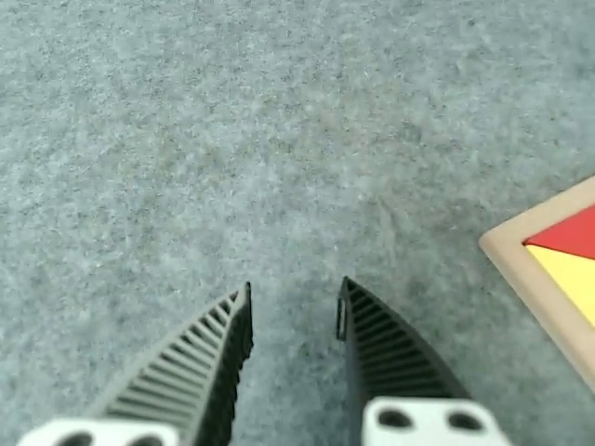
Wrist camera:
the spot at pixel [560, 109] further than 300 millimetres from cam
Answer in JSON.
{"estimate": false}

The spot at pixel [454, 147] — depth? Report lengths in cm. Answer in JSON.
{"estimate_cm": 18}

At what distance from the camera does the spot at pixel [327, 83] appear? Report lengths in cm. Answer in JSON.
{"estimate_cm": 19}

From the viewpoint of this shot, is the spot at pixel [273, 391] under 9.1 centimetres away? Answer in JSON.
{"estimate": false}

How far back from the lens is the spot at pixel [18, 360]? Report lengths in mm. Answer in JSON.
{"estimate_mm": 157}

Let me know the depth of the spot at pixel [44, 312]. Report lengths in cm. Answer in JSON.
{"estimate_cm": 16}

